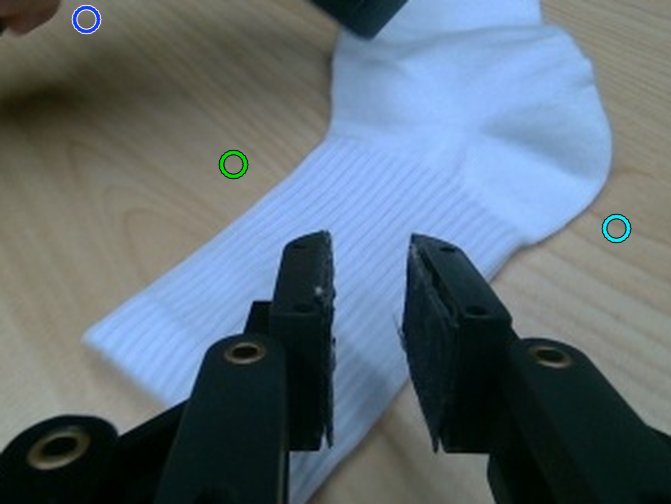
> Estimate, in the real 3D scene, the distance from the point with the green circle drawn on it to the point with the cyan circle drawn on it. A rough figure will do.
124 millimetres
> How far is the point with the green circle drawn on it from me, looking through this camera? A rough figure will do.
174 millimetres
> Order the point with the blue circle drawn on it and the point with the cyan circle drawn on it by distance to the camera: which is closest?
The point with the cyan circle drawn on it
